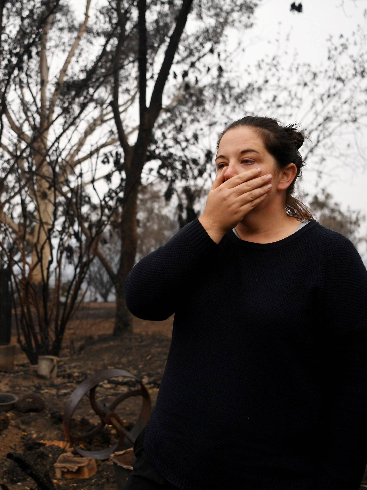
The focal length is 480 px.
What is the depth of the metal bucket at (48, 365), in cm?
584.8
